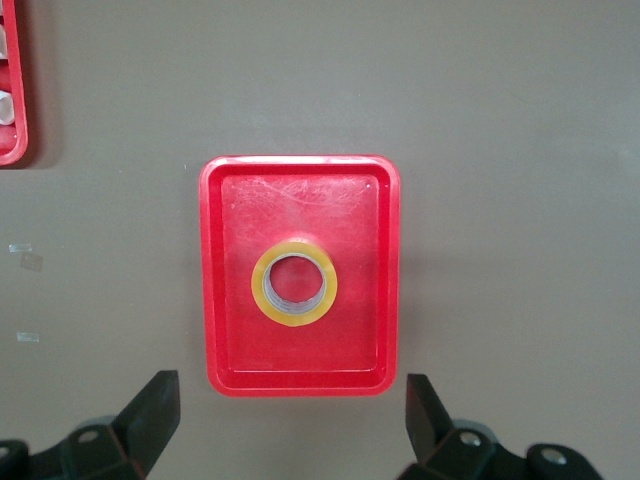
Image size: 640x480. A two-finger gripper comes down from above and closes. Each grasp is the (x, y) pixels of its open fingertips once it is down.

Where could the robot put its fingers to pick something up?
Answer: [[313, 284], [342, 292]]

